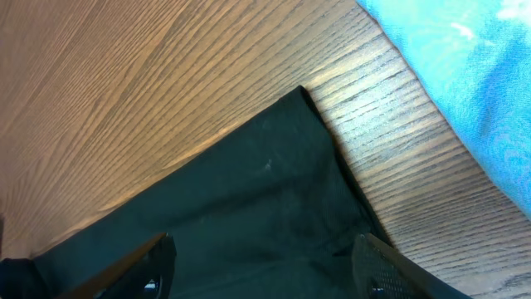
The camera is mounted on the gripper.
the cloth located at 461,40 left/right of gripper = right
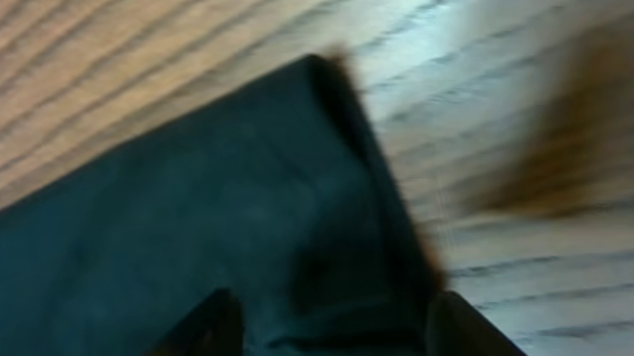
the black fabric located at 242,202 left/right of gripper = left
